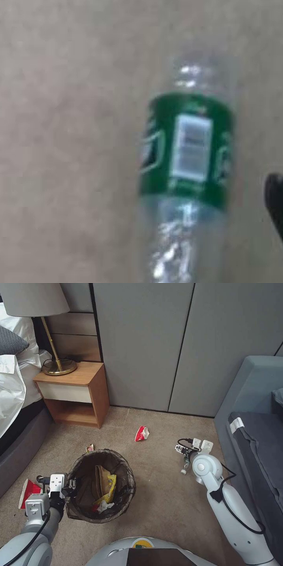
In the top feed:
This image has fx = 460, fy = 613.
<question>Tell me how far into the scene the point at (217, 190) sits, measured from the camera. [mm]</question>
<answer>313</answer>
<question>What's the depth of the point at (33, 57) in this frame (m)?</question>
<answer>0.422</answer>
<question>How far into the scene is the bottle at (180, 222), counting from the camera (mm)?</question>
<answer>304</answer>
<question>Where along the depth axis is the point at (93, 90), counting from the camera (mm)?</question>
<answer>410</answer>
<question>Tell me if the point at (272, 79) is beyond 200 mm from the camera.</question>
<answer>yep</answer>
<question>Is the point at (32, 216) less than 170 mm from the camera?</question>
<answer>nope</answer>
